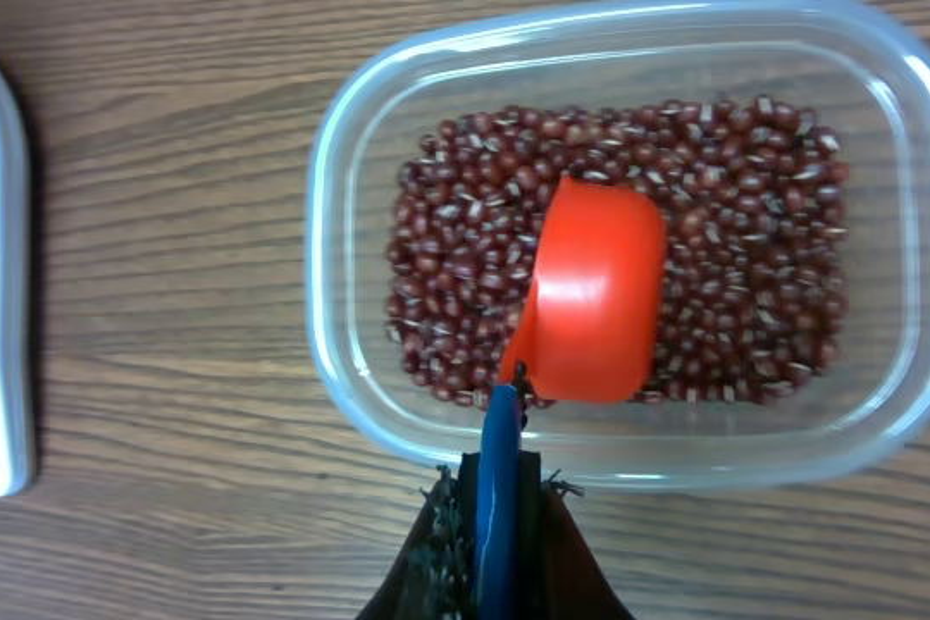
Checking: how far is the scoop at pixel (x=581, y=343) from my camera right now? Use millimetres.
Approximately 135 millimetres
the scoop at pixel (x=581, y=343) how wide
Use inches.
Approximately 1.2 inches
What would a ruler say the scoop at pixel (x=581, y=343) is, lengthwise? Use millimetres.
Approximately 56 millimetres
